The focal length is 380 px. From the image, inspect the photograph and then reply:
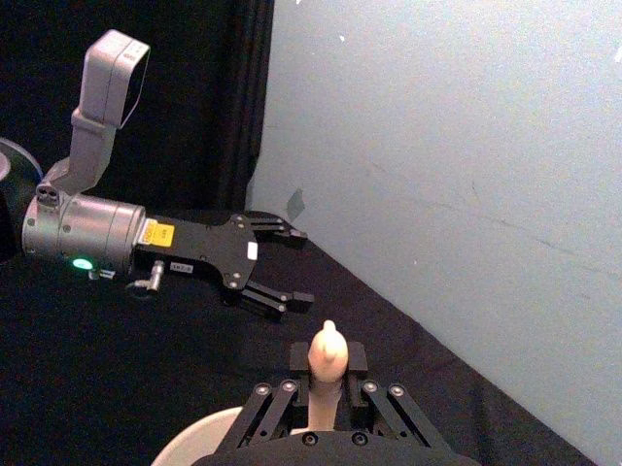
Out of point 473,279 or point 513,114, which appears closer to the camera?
point 513,114

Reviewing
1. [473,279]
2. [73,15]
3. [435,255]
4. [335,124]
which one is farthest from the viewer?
[73,15]

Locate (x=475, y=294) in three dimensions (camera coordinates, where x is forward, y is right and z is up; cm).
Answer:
(46.2, 20.2, -7.4)

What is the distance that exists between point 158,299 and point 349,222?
333 millimetres

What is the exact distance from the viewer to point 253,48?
2.807ft

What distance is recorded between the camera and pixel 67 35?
73.6 centimetres

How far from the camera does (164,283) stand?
496 millimetres

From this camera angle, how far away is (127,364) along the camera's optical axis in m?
0.35

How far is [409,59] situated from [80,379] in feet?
1.79

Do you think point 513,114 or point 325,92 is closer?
point 513,114

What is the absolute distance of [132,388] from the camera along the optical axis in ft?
1.07

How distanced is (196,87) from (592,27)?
29.41 inches

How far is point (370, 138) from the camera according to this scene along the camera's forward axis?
1.992 ft

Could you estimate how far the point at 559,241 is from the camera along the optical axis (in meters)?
0.38

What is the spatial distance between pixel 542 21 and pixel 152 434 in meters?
0.53

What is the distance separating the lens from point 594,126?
1.166 ft

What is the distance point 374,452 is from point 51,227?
0.27 metres

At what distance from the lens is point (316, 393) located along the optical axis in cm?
15.0

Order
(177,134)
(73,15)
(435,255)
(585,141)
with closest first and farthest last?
1. (585,141)
2. (435,255)
3. (73,15)
4. (177,134)

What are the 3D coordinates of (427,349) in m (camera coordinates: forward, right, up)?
(0.472, 0.146, -0.143)

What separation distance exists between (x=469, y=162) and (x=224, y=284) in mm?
336

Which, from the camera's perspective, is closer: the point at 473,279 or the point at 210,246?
the point at 210,246

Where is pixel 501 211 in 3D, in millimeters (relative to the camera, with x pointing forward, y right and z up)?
(432, 219, 25)
